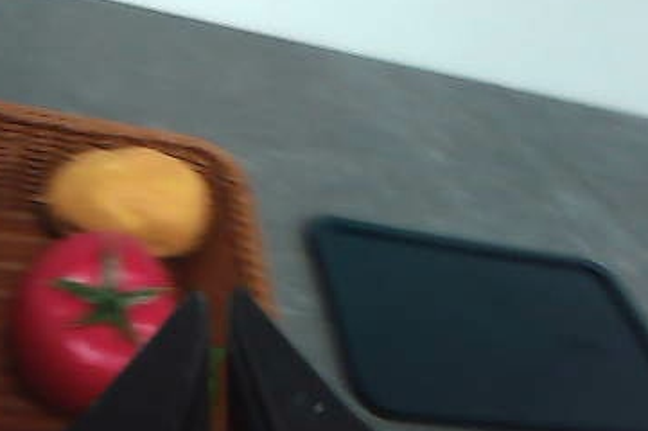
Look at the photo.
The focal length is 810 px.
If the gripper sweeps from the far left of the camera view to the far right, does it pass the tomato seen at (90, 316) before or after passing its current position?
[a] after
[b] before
[b]
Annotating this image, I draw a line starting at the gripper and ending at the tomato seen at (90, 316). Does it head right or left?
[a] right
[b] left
[b]
